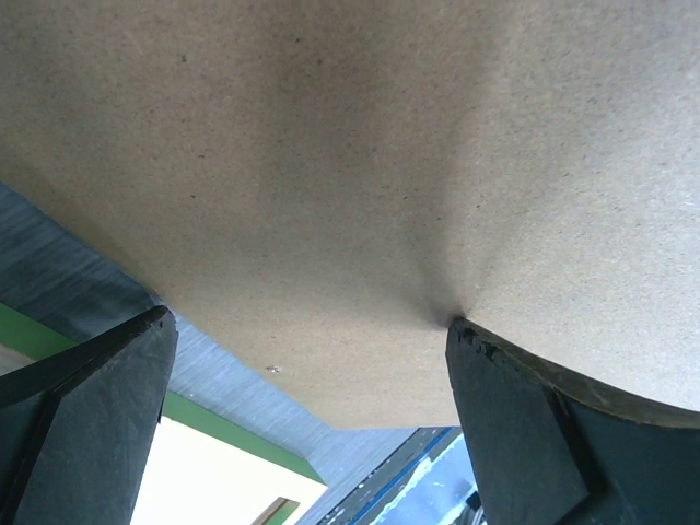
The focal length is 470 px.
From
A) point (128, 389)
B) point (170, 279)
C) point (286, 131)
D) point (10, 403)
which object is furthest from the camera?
point (170, 279)

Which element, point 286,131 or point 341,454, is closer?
point 286,131

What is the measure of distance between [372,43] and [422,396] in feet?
0.584

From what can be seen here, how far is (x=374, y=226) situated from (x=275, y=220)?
0.078 ft

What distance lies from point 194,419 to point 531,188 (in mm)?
144

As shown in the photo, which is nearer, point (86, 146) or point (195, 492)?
point (86, 146)

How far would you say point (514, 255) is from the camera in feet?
0.409

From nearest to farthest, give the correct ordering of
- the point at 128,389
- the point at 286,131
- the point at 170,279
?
1. the point at 286,131
2. the point at 128,389
3. the point at 170,279

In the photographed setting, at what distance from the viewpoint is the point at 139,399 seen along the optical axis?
0.117 meters

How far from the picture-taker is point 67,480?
0.083m

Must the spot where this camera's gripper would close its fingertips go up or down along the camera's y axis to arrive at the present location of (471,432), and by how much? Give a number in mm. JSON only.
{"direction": "down", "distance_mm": 26}

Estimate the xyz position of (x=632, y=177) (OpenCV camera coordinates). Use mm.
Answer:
(58, -17, 101)

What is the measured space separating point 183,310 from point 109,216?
0.047 meters

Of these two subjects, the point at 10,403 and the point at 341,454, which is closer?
the point at 10,403

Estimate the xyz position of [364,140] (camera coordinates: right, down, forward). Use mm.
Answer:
(3, -24, 92)

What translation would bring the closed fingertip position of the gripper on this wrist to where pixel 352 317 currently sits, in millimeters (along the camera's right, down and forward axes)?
(14, -1, 4)

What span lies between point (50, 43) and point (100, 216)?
0.044 metres

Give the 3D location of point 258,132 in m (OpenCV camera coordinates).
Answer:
(-0.017, -0.025, 0.089)

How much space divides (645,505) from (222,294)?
10.9 cm

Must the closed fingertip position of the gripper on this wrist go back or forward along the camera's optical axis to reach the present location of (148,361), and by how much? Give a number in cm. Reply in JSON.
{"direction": "back", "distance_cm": 2.6}

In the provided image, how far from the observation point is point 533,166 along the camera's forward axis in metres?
0.098

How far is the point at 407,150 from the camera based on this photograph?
9.4cm

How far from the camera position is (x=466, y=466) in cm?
66.0

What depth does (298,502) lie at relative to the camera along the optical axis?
27.3 centimetres

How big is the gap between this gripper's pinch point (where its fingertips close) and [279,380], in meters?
0.065

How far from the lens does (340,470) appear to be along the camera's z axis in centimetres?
34.5

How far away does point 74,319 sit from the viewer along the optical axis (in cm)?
12.7
